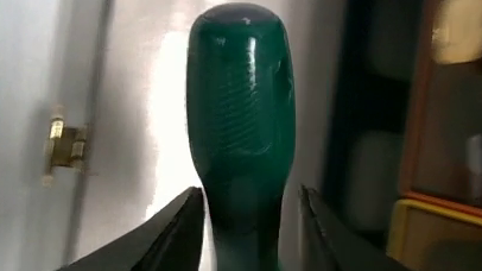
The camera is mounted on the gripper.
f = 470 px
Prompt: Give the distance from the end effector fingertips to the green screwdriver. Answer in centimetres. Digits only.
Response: 3.8

